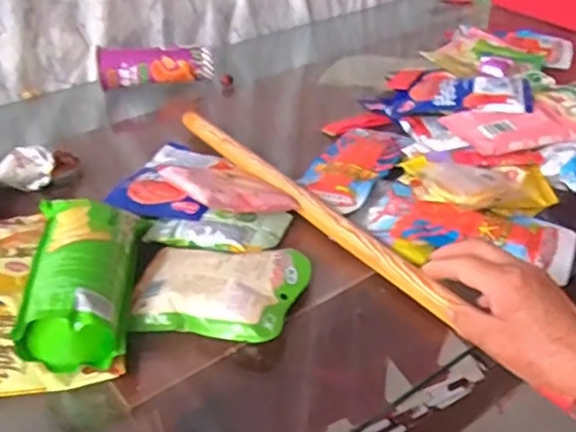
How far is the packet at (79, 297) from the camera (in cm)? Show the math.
Edges: (98, 201), (60, 373)
True span ≈ 15.6 cm
Apparent span = √((98 − 60)² + (373 − 201)²) = 176 px
Focal length ≈ 630 px
Distance from the camera = focal length × true span / apparent span = 630 × 15.6 / 176 = 55.8 cm
